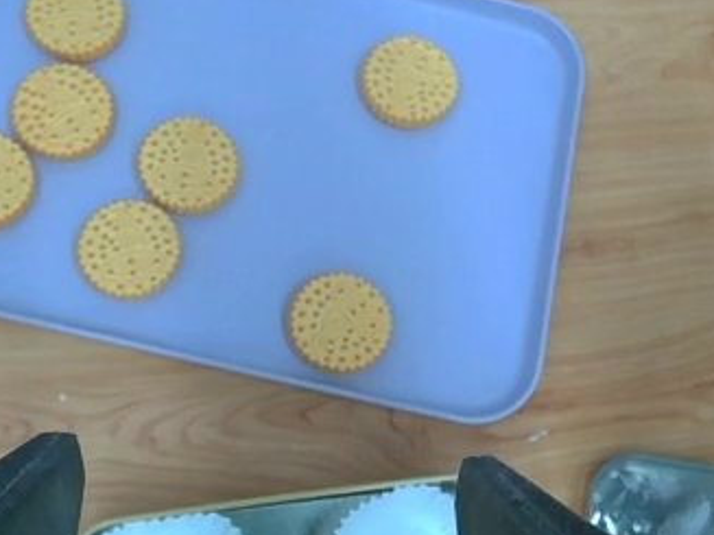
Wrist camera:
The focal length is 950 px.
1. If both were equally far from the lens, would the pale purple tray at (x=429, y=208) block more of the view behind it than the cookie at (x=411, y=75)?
Yes
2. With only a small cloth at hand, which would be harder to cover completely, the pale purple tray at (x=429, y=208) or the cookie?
The pale purple tray
